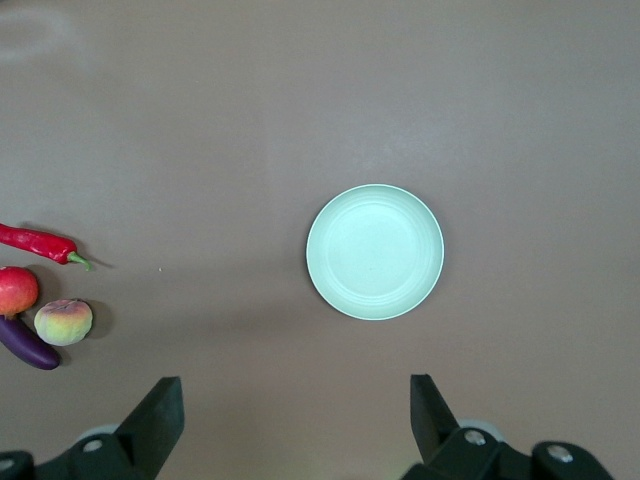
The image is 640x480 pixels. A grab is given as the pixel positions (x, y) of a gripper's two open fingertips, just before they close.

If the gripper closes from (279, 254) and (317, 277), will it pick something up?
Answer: No

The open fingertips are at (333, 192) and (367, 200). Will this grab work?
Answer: No

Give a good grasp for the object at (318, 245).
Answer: [[416, 240], [444, 231]]

